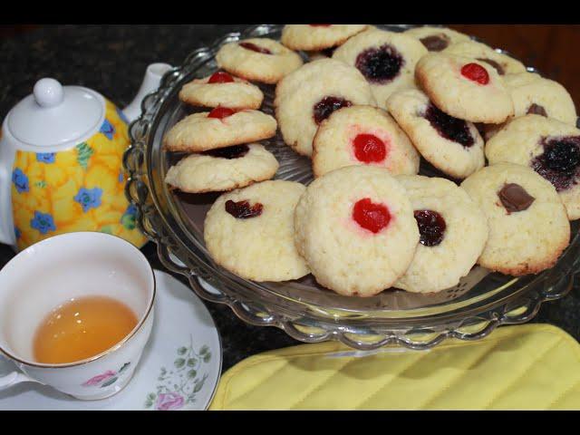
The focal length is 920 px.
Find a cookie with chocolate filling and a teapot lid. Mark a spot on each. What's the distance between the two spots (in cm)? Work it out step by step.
Cookie with chocolate filling: pixel (519, 218), depth ≈ 46.7 cm
Teapot lid: pixel (56, 115), depth ≈ 48.8 cm
Offset across the image ≈ 24.7 cm
Depth offset = 48.8 - 46.7 = 2.1 cm
Straight-line distance = sqrt(offset across the image^2 + depth offset^2) = sqrt(24.7^2 + 2.1^2) = 24.8 cm
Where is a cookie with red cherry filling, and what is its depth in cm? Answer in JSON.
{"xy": [356, 230], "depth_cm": 43.8}
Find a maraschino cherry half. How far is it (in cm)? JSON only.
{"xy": [371, 215], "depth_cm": 44.0}
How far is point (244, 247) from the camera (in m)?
0.45
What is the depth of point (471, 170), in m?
0.50
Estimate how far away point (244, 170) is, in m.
0.47
